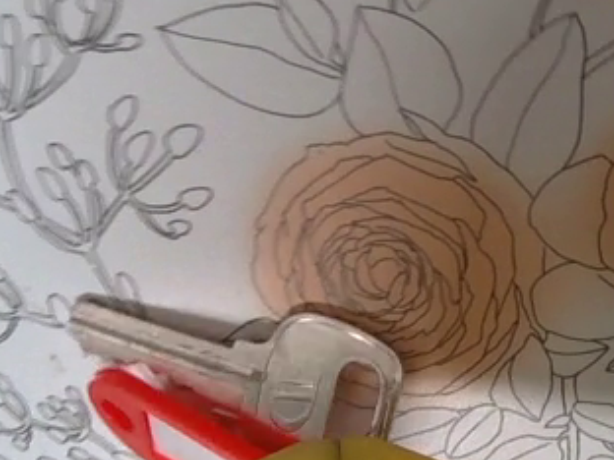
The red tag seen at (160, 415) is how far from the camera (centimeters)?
approx. 12 centimeters
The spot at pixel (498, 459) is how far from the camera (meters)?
approx. 0.11 meters
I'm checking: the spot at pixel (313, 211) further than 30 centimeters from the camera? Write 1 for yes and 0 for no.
0
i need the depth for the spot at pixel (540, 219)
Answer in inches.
approx. 4 inches
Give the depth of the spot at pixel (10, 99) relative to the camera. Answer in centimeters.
approx. 11 centimeters
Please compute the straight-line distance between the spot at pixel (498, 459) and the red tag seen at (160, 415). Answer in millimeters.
approx. 49 millimeters
